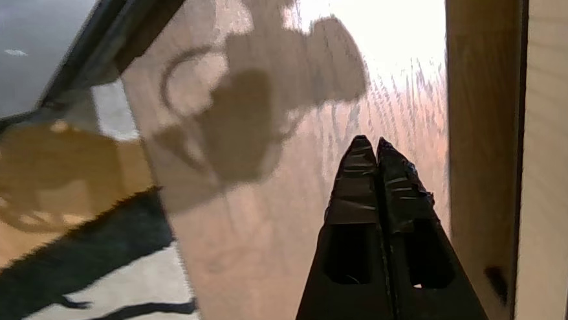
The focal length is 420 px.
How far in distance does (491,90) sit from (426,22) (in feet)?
0.385

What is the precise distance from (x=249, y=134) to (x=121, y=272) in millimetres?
283

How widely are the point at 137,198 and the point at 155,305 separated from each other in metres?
0.174

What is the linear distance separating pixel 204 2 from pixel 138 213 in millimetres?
288

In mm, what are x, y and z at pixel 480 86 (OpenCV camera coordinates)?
(242, -91, 492)

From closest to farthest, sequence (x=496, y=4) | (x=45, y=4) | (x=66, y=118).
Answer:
(x=45, y=4)
(x=496, y=4)
(x=66, y=118)

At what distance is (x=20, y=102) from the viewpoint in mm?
306

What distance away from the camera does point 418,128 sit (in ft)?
1.702

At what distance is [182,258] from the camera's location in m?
0.607

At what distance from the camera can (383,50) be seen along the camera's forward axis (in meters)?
0.492

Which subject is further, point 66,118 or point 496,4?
point 66,118

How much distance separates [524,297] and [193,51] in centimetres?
47.1

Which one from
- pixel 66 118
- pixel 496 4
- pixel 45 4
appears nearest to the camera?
pixel 45 4

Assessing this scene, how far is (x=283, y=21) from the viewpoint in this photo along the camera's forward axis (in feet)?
1.614

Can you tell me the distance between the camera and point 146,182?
1.880 feet

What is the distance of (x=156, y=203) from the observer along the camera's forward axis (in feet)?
1.907

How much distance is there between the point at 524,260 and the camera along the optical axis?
410 millimetres

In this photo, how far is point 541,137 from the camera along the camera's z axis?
1.135ft

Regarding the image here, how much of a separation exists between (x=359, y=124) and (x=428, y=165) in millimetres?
109

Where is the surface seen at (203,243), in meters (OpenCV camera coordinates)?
(-0.111, 0.116, 0.597)

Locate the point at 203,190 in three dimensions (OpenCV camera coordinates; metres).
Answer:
(-0.105, 0.041, 0.571)

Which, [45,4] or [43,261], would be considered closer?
[45,4]

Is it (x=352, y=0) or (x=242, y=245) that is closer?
(x=352, y=0)
